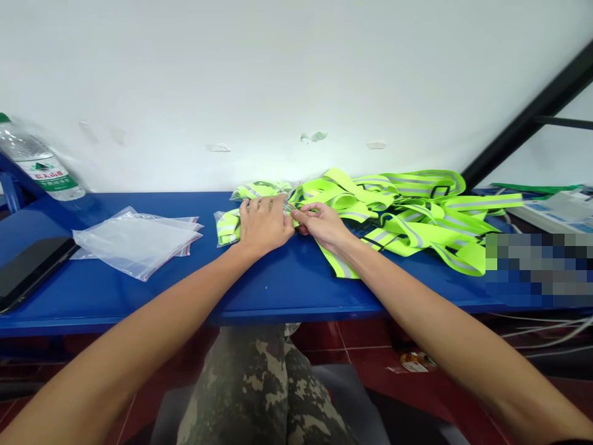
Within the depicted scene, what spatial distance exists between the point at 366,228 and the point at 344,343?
0.849 metres

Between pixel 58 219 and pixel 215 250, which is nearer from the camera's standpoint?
pixel 215 250

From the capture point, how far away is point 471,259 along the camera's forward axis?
0.344 m

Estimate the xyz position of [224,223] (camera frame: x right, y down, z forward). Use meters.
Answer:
(-0.134, 0.003, 0.342)

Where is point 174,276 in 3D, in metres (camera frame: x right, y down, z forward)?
(-0.192, 0.113, 0.279)

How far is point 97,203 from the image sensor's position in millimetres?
461

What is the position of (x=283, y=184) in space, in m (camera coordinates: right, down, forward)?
(-0.033, -0.124, 0.477)

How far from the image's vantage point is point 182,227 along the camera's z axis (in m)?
0.344

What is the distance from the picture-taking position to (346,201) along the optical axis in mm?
462

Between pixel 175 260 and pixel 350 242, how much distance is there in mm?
281

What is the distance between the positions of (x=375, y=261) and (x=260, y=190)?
30.3 cm

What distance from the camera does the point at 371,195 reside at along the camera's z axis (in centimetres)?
48.4

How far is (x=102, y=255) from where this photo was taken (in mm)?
256

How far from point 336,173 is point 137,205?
54.9 centimetres

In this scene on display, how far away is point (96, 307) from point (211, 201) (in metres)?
0.363

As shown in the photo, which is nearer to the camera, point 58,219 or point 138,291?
point 138,291

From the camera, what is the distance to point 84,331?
0.791 feet

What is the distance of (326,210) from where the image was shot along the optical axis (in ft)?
1.120

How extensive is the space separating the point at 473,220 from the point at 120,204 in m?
0.856

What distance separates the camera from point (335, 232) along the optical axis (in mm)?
298
